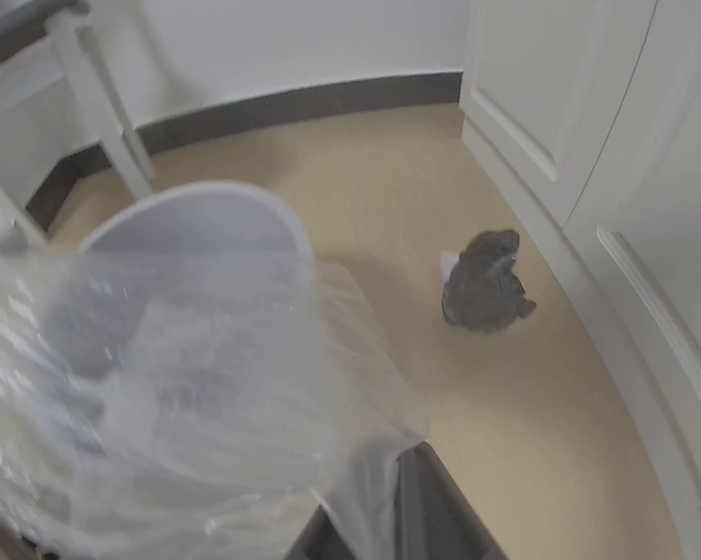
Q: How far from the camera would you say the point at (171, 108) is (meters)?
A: About 0.724 m
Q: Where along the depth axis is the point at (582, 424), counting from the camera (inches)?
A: About 12.6 in
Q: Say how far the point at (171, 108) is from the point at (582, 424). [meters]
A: About 1.052 m
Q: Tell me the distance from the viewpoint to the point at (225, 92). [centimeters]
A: About 72.2 cm
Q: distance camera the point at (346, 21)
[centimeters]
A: About 62.6 cm
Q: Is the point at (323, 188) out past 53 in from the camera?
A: Nope
